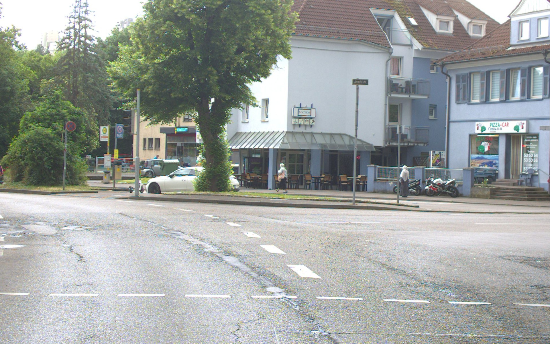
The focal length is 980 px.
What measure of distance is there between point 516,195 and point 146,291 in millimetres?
38651

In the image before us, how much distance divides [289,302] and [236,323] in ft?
4.59

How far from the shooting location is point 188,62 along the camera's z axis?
3890 centimetres

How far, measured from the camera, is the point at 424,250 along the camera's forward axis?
17.2 metres

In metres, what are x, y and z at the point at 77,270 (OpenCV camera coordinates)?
(-2.53, 1.31, 12.69)

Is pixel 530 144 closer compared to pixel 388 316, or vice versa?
pixel 388 316

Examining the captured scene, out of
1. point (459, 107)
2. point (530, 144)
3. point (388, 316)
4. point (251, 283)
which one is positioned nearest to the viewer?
point (388, 316)

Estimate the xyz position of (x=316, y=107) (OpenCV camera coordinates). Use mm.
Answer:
(2506, -3482, 56757)

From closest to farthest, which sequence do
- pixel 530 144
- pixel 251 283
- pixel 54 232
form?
1. pixel 251 283
2. pixel 54 232
3. pixel 530 144

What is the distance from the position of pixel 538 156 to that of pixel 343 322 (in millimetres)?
42183

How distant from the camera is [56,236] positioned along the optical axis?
59.1ft

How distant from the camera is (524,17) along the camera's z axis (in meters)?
50.4

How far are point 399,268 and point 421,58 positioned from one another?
47865 mm

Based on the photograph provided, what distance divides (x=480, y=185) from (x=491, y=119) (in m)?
5.19

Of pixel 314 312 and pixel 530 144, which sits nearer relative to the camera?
pixel 314 312

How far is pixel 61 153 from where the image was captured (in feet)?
142

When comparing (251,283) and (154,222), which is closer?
(251,283)

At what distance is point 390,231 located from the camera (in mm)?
21836

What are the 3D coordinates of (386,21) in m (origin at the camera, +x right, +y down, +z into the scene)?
(6.98, -9.05, 60.73)

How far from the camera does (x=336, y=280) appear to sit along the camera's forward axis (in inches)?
484

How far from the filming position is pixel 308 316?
9363 mm

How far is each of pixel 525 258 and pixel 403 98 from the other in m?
44.0

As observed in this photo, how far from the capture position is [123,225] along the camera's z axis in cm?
2077
